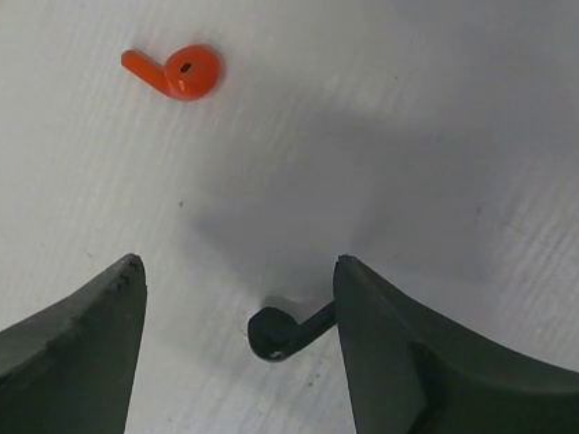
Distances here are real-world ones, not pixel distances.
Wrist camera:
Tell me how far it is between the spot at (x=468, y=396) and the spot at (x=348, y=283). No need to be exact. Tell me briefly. About 3 in, straight-line.
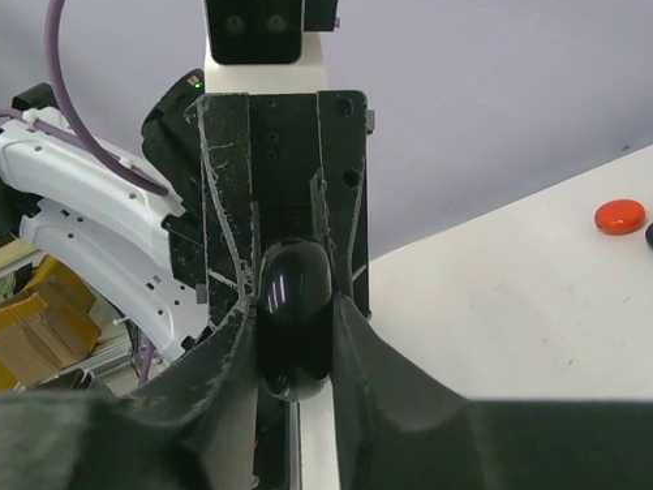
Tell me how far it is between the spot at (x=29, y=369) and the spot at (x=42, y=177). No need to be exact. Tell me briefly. About 24 in, straight-line.
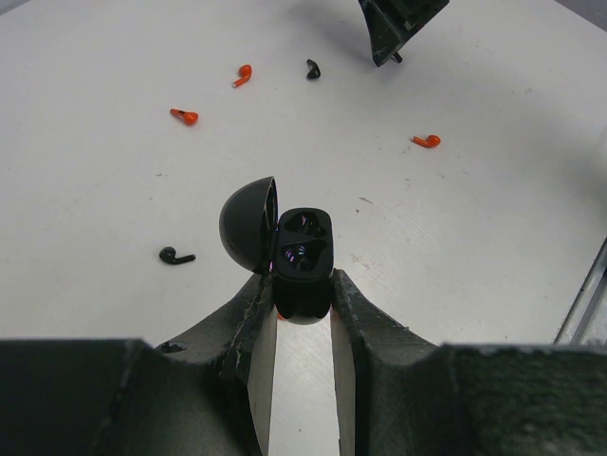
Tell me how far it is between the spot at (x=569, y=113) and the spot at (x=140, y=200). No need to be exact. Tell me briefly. About 21 in, straight-line.
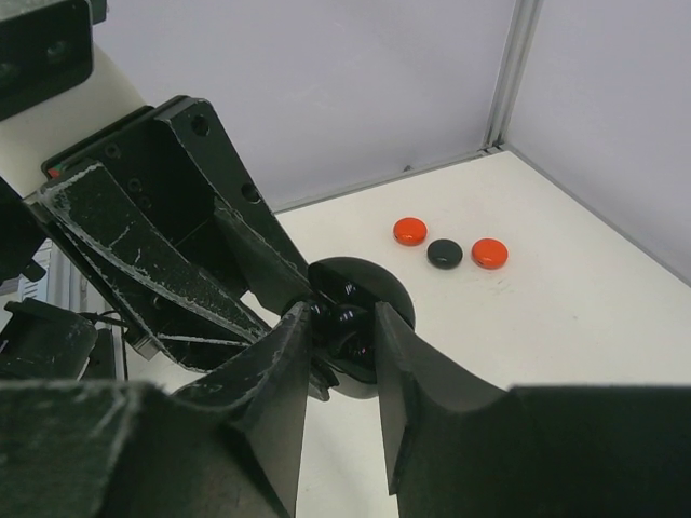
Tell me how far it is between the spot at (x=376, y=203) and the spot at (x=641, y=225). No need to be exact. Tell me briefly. About 16 in, straight-line.
